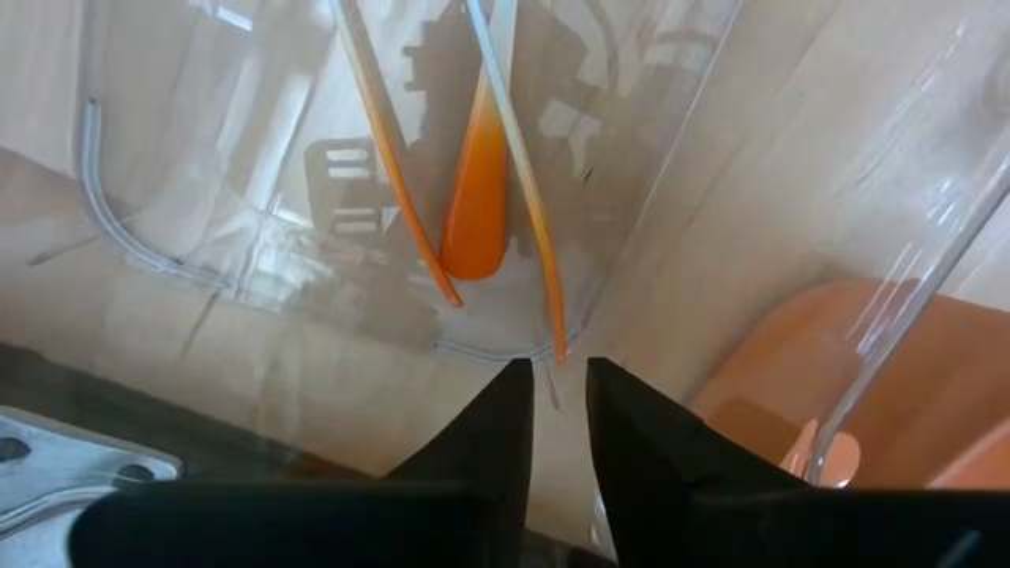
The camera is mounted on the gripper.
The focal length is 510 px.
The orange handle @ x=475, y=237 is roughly 1.4 cm across.
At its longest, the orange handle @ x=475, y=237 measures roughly 4.7 cm.
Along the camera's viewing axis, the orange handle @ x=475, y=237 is 14.2 cm out.
